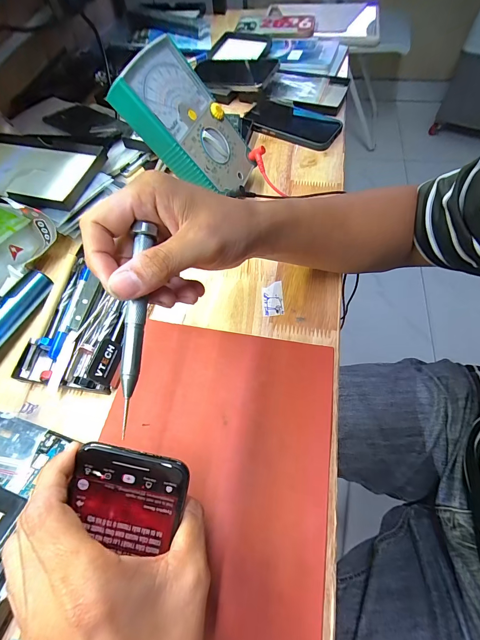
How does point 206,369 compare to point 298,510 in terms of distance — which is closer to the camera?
point 298,510

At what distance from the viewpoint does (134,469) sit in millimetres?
178

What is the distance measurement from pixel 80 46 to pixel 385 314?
3.980 feet

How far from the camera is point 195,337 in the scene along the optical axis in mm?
304

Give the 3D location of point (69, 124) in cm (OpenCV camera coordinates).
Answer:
(-25.9, -29.7, 45.7)

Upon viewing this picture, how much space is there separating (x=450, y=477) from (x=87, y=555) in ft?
1.32

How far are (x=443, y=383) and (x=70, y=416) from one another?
17.65 inches

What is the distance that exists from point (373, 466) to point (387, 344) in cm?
91.0

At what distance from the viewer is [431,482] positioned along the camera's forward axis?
391 millimetres

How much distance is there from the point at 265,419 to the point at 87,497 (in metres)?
0.14

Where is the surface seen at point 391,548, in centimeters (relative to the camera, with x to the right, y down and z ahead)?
(19.7, 29.8, 39.2)

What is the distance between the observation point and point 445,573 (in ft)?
1.14

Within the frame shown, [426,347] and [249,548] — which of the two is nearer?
[249,548]

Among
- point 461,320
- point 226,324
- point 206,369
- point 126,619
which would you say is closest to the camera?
point 126,619

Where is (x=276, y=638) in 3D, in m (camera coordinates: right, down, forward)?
(0.024, 0.207, 0.196)

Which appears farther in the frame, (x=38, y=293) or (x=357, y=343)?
(x=357, y=343)

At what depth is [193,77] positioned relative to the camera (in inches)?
13.80

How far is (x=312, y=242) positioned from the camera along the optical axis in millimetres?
257

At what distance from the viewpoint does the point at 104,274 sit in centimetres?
17.8

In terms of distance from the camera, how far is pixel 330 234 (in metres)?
0.27

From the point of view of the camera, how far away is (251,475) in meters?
0.24

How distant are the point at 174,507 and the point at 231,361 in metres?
0.14

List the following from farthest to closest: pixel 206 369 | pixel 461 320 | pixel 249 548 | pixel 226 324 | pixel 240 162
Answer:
pixel 461 320 > pixel 240 162 > pixel 226 324 > pixel 206 369 > pixel 249 548
